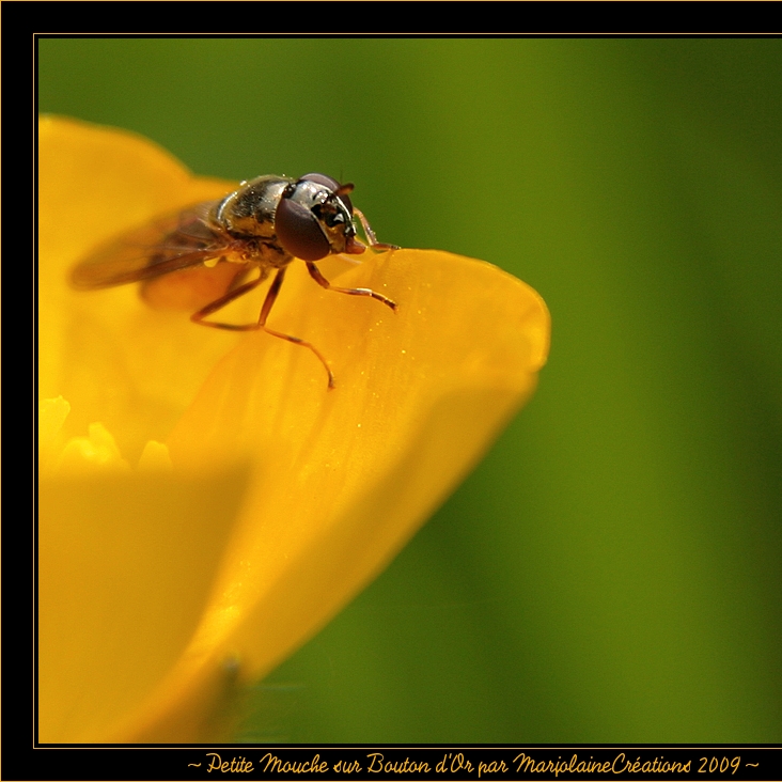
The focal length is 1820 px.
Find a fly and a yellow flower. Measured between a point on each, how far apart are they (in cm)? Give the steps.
Fly: pixel (240, 245), depth ~ 4.3 cm
Yellow flower: pixel (235, 447), depth ~ 3.5 cm
Difference in the image plane ~ 0.5 cm
Depth difference = 4.3 - 3.5 = 0.8 cm
Distance = sqrt(difference in the image plane**2 + depth difference**2) = sqrt(0.5**2 + 0.8**2) = 0.9 cm
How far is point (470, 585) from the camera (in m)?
0.04
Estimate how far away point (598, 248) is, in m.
0.04
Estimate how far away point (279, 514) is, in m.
0.03
